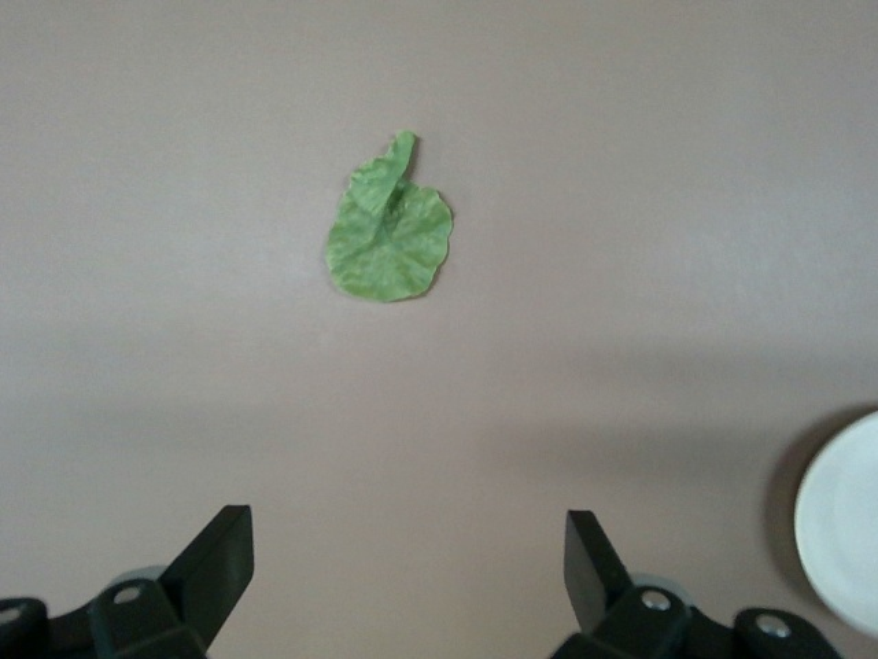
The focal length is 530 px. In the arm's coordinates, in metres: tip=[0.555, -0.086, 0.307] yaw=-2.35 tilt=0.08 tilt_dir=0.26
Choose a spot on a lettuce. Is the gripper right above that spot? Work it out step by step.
Lettuce: at (390, 234)
Spot straight below the gripper: (456, 389)
Offset right in the picture ~ -0.056 m
Offset up in the picture ~ 0.136 m
Picture right, in the arm's axes = (cos(yaw), sin(yaw)) = (cos(-2.35), sin(-2.35)) = (-0.703, -0.711)
Picture up, in the arm's axes = (-sin(yaw), cos(yaw)) = (0.711, -0.703)
Move = offset right * picture right + offset up * picture up = -0.056 * (-0.703, -0.711) + 0.136 * (0.711, -0.703) = (0.136, -0.056) m
Target = tip + move = (0.555, -0.086) + (0.136, -0.056) = (0.691, -0.142) m
Distance to move = sqrt(0.136**2 + (-0.056)**2) = 0.147 m
Lined up (within 0.02 m)? 0.147 >= 0.02, so no
